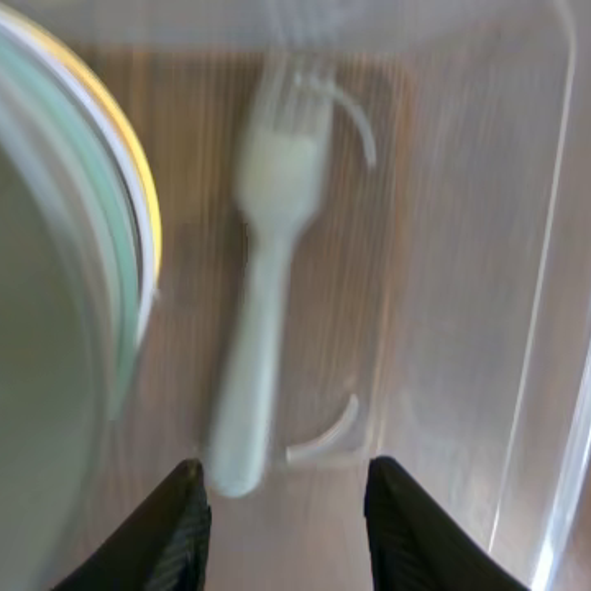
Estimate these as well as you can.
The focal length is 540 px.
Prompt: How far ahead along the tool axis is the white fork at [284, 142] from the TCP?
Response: 0.112 m

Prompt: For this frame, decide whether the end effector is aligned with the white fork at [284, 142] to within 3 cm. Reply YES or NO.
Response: NO

